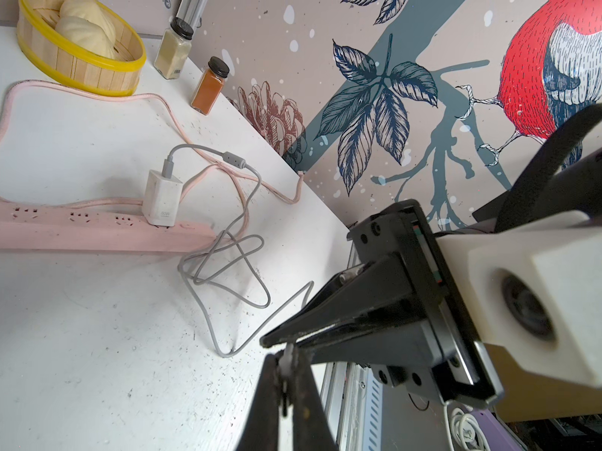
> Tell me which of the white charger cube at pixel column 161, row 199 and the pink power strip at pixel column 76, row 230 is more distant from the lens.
the white charger cube
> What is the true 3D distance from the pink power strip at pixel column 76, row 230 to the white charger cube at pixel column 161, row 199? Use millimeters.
89 millimeters
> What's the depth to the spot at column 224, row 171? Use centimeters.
51.0 centimeters
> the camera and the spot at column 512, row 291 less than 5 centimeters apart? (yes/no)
no
